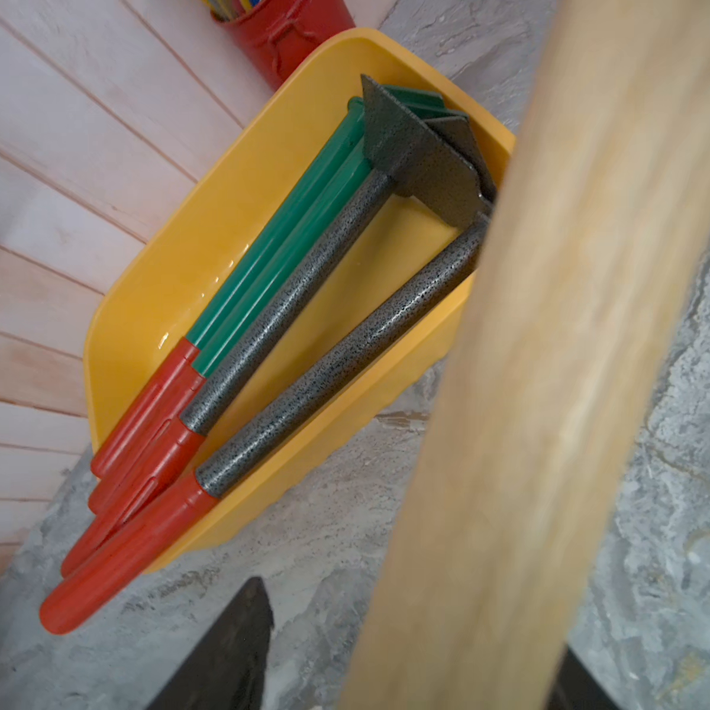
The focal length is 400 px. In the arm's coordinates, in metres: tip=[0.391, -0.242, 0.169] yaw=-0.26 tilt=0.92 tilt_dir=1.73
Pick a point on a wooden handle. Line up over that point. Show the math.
Wooden handle: pixel (480, 637)
Going straight down, the gripper lands at: (507, 546)
Error right in the image ≈ 0.035 m (as if seen from straight overhead; perspective puts the point's pixel left of the landing spot)
Error up in the image ≈ 0.002 m
Image right, in the arm's axes = (cos(yaw), sin(yaw)) = (cos(-0.26), sin(-0.26)) = (0.966, -0.257)
Image up, in the arm's axes = (-sin(yaw), cos(yaw)) = (0.257, 0.966)
Move = error right · image right + error up · image up = 0.035 · (0.966, -0.257) + 0.002 · (0.257, 0.966) = (0.034, -0.007) m
Goal = tip + move = (0.391, -0.242) + (0.034, -0.007) = (0.425, -0.249) m
Distance to move = √(0.034² + (-0.007)²) = 0.035 m
Lined up before the move (within 0.02 m)? 0.035 ≥ 0.02, so no
